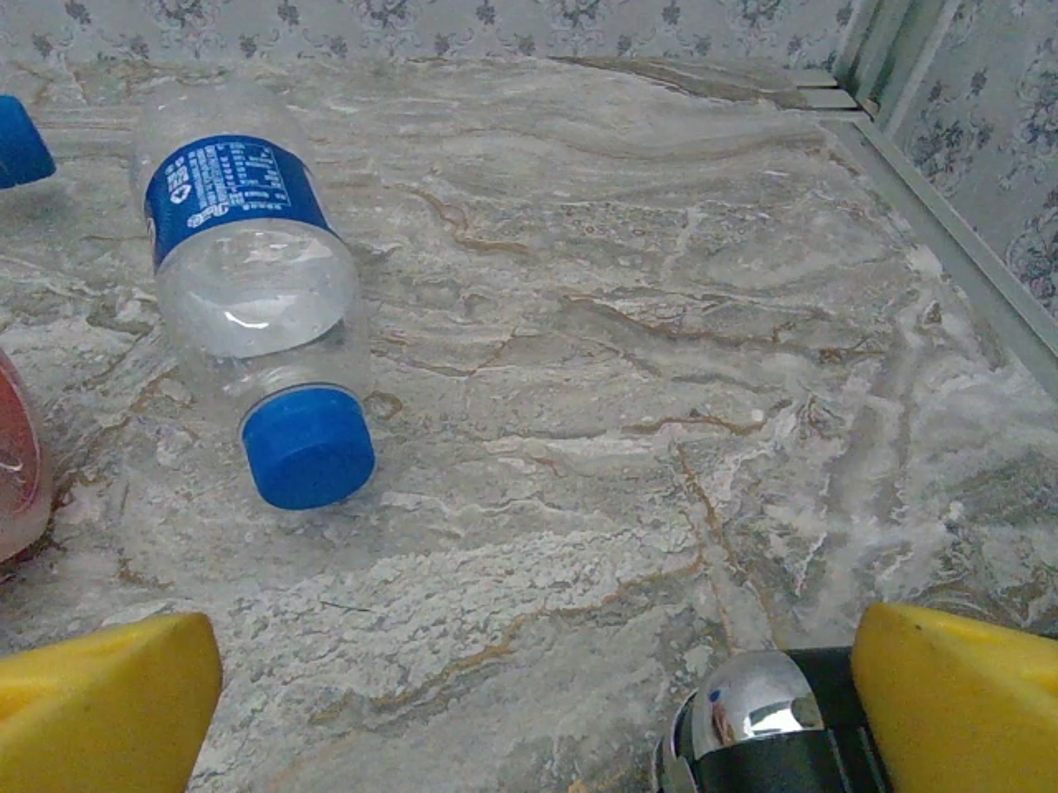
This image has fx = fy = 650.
1. Seen from the wrist camera, is moving the red-labelled bottle at pixel (23, 463) toward the white bottle at pixel (258, 289) a move to the right or to the left?
Right.
2. Is the white bottle at pixel (258, 289) narrow enough to fit between fingers with a 3 cm opening? (Y/N)
N.
3. Say whether the white bottle at pixel (258, 289) appears up or down from the red-labelled bottle at pixel (23, 463) in the image.
Up.
